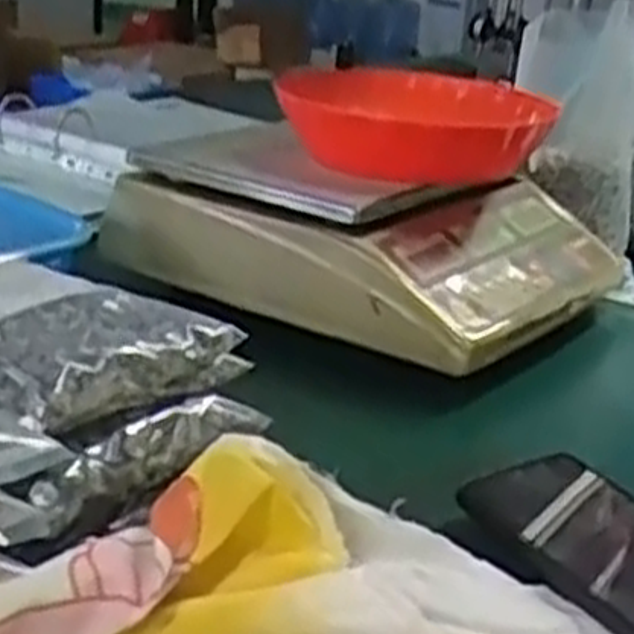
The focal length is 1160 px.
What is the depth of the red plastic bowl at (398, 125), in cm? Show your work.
Endpoints: (273, 87), (556, 121)
Real size: about 20.9 cm
Size in pixels = sqrt((556 - 273)^2 + (121 - 87)^2) = 285 px
Depth = focal length * real size / size in pixels = 1160 * 20.9 / 285 = 85.1 cm
